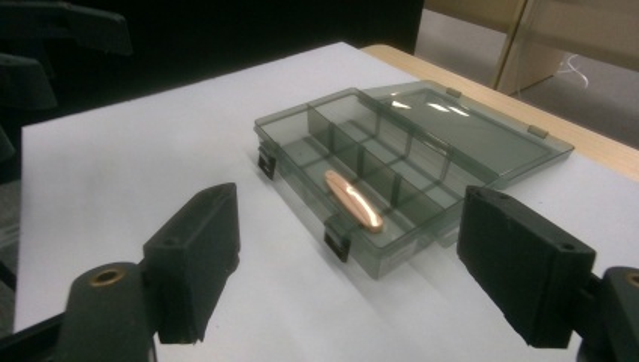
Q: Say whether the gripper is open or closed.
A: The gripper is open.
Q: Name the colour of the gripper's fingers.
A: The gripper's fingers are black.
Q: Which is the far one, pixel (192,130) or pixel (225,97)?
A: Pixel (225,97)
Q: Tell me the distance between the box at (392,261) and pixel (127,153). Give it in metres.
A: 0.314 m
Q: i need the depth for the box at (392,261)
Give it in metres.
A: 0.232 m
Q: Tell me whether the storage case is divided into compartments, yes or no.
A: Yes, it is.
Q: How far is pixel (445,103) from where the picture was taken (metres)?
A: 0.415 m
